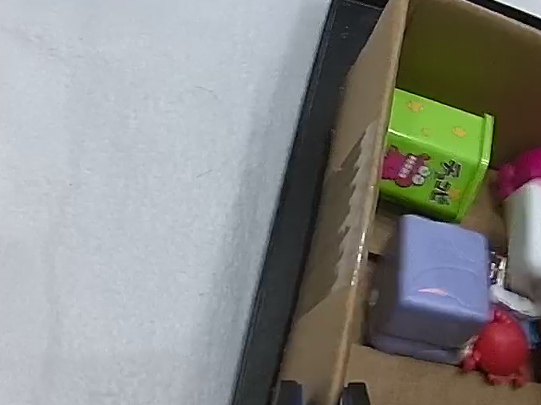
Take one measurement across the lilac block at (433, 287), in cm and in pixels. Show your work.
Real size ≈ 5.8 cm
Opposite edges: (419, 357), (447, 223)
Apparent size = √((447 − 419)² + (357 − 223)²) = 137 px
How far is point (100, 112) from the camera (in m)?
0.291
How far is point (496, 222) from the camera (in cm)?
29.5
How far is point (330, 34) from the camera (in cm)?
34.0
